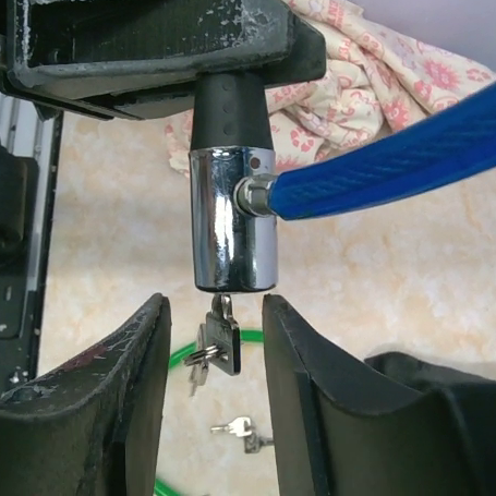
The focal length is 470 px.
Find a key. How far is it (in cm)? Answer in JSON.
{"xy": [240, 427], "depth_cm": 47.3}
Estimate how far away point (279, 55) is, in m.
0.13
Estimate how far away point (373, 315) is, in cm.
54.3
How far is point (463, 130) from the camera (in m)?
0.07
